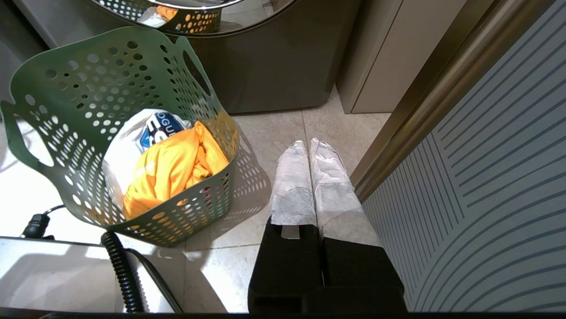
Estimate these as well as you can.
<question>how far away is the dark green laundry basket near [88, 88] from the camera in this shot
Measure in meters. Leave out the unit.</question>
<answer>0.607</answer>
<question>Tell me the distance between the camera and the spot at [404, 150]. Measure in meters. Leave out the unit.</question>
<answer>0.441</answer>
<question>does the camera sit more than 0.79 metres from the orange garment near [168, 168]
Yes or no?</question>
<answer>no</answer>
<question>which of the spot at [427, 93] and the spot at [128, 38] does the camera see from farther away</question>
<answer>spot at [128, 38]</answer>
